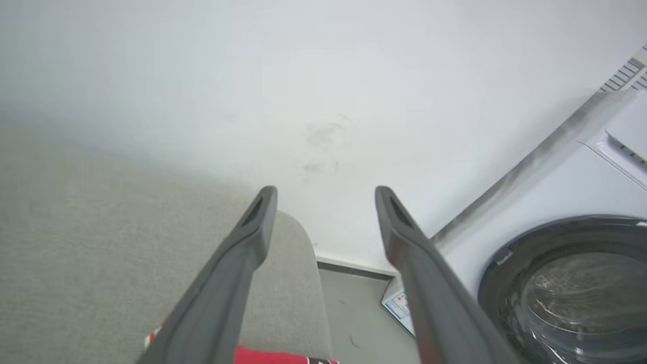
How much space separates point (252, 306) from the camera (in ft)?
0.94

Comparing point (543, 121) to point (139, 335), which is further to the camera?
point (543, 121)

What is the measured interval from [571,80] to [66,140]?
993mm

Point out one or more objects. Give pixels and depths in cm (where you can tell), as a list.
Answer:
- sticker (400, 305)
- white wall (323, 75): 45.1 cm
- white washer (556, 201): 47.5 cm

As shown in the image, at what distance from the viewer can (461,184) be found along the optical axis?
612 mm

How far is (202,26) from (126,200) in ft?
0.95

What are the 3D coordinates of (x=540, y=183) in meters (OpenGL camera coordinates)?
(0.435, -0.009, -0.479)

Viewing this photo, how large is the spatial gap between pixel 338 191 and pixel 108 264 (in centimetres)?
44.6

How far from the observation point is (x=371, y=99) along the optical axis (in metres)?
0.48

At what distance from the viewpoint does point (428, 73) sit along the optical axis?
18.07 inches

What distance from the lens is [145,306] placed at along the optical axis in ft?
0.75

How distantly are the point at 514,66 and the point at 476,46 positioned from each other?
0.09 metres

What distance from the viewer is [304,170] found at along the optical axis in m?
0.56

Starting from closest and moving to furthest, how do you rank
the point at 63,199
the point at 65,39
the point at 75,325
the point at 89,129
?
the point at 75,325
the point at 63,199
the point at 65,39
the point at 89,129

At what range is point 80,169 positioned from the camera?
1.008 feet

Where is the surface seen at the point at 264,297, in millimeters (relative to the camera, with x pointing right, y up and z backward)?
(-71, -145, -303)

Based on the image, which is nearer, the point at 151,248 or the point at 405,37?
the point at 151,248

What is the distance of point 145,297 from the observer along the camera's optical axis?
0.23m
